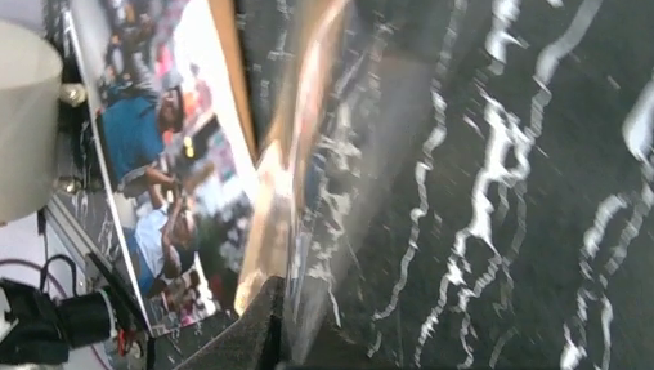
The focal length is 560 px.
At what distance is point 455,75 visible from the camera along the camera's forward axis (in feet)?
0.867

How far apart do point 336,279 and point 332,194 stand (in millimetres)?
53

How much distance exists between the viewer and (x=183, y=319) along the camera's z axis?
512mm

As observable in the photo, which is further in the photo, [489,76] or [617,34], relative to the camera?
[489,76]

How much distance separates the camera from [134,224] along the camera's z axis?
569mm

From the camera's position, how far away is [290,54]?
354mm

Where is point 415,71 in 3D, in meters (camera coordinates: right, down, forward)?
(0.044, -0.056, 0.281)

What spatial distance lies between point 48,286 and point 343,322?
0.710 meters

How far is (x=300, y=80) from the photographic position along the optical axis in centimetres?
34.9

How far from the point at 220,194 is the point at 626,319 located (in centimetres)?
29.5

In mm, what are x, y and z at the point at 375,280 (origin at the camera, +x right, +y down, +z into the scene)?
(27, 55, 317)

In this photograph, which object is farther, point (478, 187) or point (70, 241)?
point (70, 241)

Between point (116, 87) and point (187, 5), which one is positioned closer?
point (187, 5)

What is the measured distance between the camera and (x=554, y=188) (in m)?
0.232

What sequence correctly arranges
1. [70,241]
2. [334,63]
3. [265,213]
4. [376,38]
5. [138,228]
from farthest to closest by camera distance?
[70,241] > [138,228] > [265,213] > [334,63] > [376,38]

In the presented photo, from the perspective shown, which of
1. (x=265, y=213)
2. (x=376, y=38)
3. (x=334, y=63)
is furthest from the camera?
(x=265, y=213)

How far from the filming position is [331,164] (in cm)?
33.6

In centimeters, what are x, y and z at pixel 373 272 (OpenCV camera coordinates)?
(2.7, 5.0, 31.8)

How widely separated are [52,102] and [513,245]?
57.2cm

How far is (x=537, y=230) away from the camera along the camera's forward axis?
0.240 m

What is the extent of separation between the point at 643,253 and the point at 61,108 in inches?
25.65

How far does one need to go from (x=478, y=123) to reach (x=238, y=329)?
0.606ft

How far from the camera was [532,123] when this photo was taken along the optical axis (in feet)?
0.777
